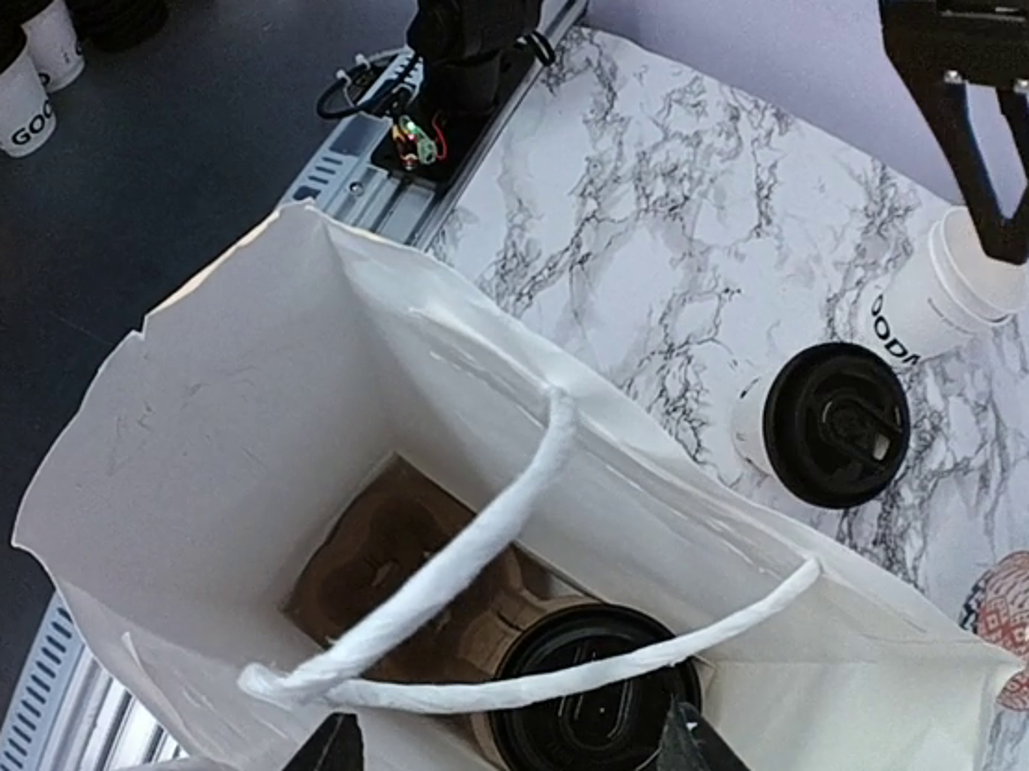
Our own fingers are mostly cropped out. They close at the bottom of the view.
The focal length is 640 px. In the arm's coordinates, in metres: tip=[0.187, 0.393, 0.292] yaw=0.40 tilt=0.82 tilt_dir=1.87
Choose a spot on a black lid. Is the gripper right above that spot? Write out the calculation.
Black lid: pixel (837, 408)
Spot straight below the gripper: (460, 680)
Offset right in the picture ≈ 0.190 m
Offset up in the picture ≈ 0.127 m
Picture right, in the arm's axes = (cos(yaw), sin(yaw)) = (cos(0.40), sin(0.40)) = (0.921, 0.389)
Picture up, in the arm's axes = (-sin(yaw), cos(yaw)) = (-0.389, 0.921)
Move = offset right × picture right + offset up × picture up = 0.190 × (0.921, 0.389) + 0.127 × (-0.389, 0.921) = (0.126, 0.191) m
New position = tip + move = (0.187, 0.393) + (0.126, 0.191) = (0.313, 0.584) m
Length of the move = √(0.126² + 0.191²) = 0.229 m
Lined up (within 0.02 m)? 0.229 ≥ 0.02, so no
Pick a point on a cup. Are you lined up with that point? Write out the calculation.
Cup: pixel (952, 295)
Spot straight below the gripper: (460, 680)
Offset right in the picture ≈ 0.320 m
Offset up in the picture ≈ 0.218 m
Picture right, in the arm's axes = (cos(yaw), sin(yaw)) = (cos(0.40), sin(0.40)) = (0.921, 0.389)
Picture up, in the arm's axes = (-sin(yaw), cos(yaw)) = (-0.389, 0.921)
Move = offset right × picture right + offset up × picture up = 0.320 × (0.921, 0.389) + 0.218 × (-0.389, 0.921) = (0.210, 0.325) m
New position = tip + move = (0.187, 0.393) + (0.210, 0.325) = (0.397, 0.718) m
Length of the move = √(0.210² + 0.325²) = 0.387 m
Lined up (within 0.02 m)? 0.387 ≥ 0.02, so no
